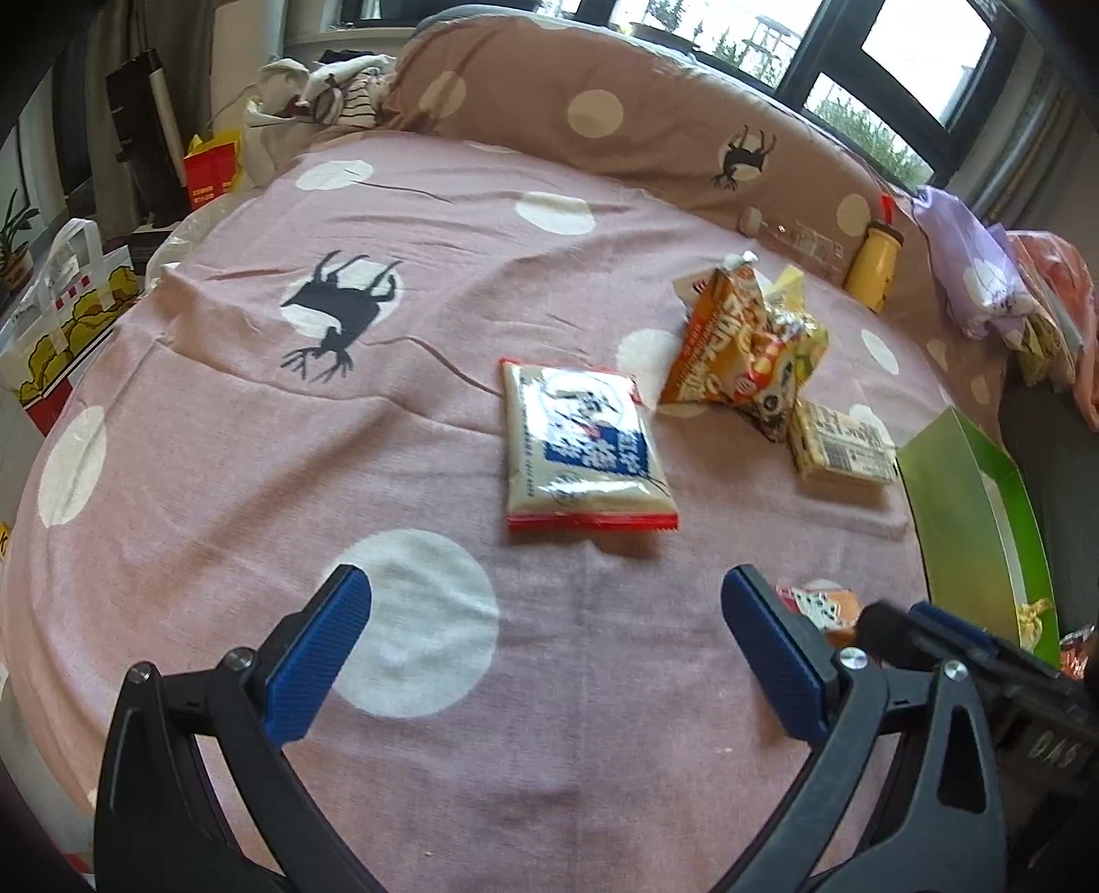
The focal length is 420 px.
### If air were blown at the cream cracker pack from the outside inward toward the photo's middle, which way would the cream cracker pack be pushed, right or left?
left

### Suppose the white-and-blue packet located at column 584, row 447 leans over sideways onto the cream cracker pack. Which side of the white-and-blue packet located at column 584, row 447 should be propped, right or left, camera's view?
right

